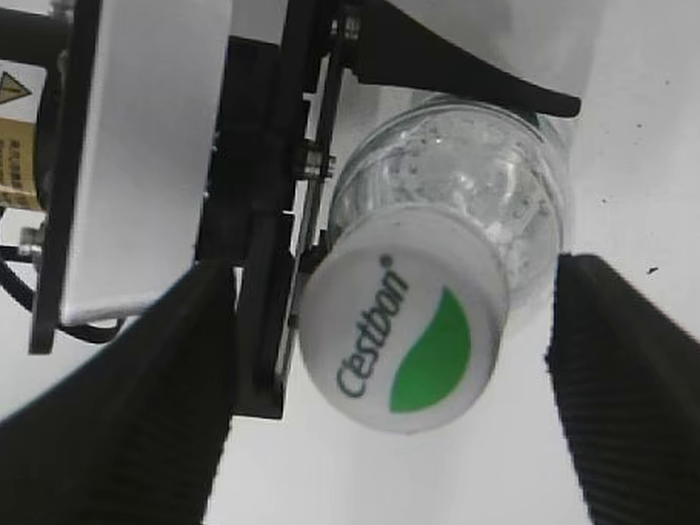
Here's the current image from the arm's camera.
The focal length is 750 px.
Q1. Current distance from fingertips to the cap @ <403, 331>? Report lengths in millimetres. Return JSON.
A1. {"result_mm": 11}

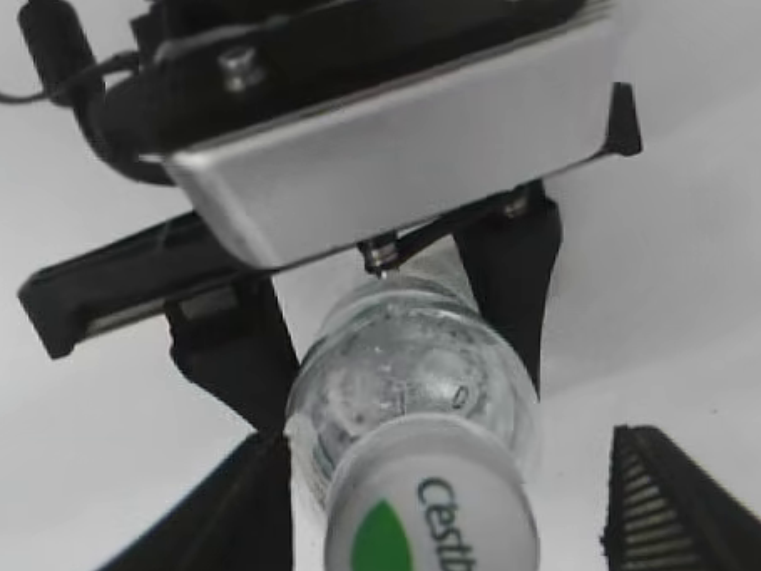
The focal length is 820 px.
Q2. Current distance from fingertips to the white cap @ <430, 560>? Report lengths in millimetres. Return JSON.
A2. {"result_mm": 12}

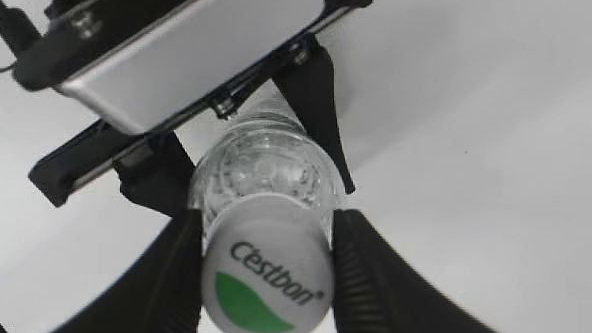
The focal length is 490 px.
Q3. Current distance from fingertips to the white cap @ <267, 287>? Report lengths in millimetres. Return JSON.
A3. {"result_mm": 17}

